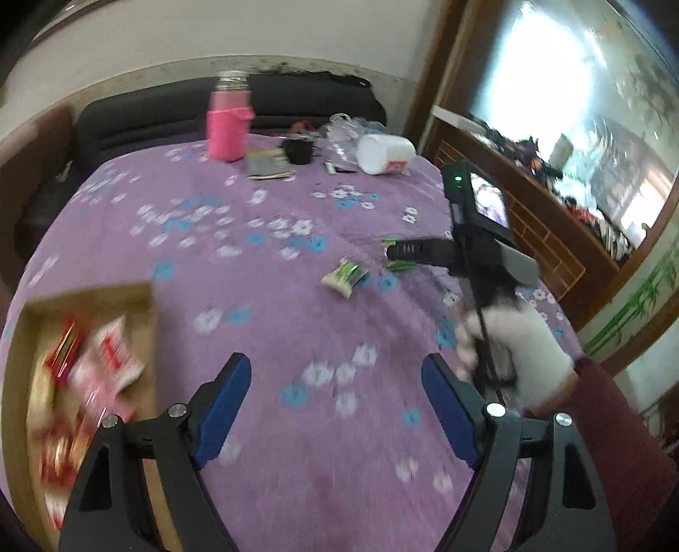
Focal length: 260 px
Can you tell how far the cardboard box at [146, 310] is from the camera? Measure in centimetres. 20.8 centimetres
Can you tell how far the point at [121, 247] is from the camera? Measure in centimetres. 25.6 centimetres
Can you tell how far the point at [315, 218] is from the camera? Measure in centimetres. 35.7 centimetres
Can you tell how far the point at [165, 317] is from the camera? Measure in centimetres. 21.8 centimetres
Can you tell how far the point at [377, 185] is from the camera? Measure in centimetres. 48.1 centimetres
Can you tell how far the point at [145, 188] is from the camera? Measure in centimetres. 34.6 centimetres
